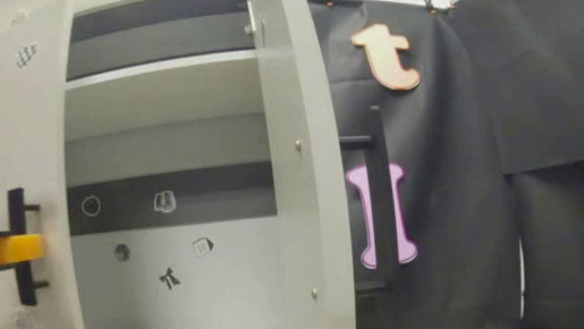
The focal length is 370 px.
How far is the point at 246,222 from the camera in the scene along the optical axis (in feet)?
2.291

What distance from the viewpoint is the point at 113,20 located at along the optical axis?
0.523 meters

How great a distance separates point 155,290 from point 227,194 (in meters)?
0.270

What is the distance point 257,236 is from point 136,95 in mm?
375

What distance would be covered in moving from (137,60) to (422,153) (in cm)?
78.8

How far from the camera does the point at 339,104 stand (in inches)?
41.35

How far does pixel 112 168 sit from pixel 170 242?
216 millimetres

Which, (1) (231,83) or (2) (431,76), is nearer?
(1) (231,83)

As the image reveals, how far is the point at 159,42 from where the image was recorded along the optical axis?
0.631m

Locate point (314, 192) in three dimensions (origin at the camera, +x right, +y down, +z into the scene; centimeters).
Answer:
(1.2, 1.6, 18.6)

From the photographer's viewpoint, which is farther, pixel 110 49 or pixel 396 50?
pixel 396 50

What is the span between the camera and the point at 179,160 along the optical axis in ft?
2.308

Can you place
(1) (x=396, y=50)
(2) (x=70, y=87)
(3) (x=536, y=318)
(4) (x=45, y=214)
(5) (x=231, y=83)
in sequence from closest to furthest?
(4) (x=45, y=214)
(2) (x=70, y=87)
(5) (x=231, y=83)
(3) (x=536, y=318)
(1) (x=396, y=50)

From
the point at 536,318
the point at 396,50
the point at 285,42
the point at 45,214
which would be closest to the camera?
the point at 285,42

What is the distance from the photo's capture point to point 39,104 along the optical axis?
0.360 meters

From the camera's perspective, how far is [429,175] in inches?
39.65

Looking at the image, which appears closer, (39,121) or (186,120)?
(39,121)

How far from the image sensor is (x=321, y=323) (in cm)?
17.9

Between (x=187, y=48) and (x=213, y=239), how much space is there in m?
0.441

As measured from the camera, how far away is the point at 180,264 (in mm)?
673

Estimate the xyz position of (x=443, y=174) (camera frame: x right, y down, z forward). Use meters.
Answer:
(0.447, 0.012, 1.011)

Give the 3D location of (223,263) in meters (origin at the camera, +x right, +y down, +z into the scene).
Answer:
(-0.133, 0.220, 0.680)

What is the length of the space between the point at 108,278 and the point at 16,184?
399mm
